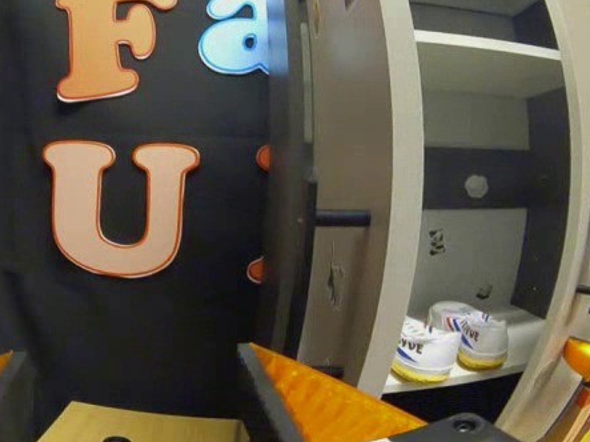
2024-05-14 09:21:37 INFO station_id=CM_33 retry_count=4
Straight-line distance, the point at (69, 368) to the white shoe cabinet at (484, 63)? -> 101.1cm.
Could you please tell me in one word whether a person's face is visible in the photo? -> No
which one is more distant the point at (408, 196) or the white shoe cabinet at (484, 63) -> The white shoe cabinet at (484, 63).
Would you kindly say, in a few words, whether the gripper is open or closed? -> It looks open.
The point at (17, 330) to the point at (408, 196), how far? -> 89.6cm.
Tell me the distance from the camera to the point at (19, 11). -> 67.3cm.
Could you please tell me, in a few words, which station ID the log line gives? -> CM_33
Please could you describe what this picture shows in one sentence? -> A pair of white shoes sits on the bottom shelf of an open cabinet, with large cut-out letters on a black backdrop to the left and orange gripper parts at the lower edge.
